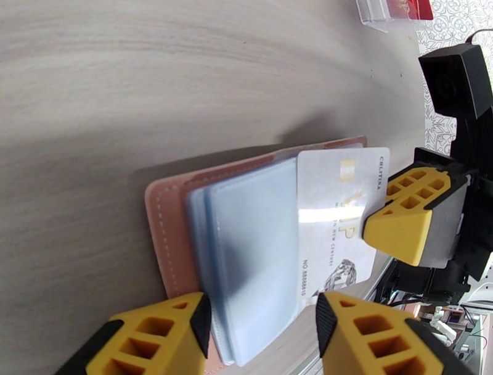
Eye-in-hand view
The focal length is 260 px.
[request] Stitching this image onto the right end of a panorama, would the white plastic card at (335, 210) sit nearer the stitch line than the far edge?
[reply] no
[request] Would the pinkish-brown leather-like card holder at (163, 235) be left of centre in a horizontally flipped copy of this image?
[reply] no
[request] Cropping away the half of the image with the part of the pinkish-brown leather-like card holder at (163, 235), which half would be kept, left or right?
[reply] right
